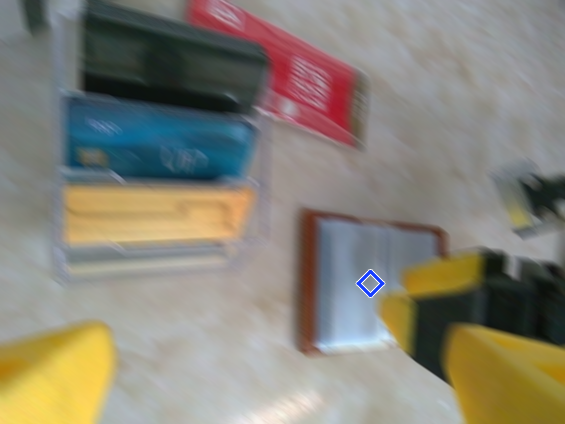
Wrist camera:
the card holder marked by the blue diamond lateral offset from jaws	Right by 7.4 centimetres.
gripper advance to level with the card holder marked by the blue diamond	15.9 centimetres.
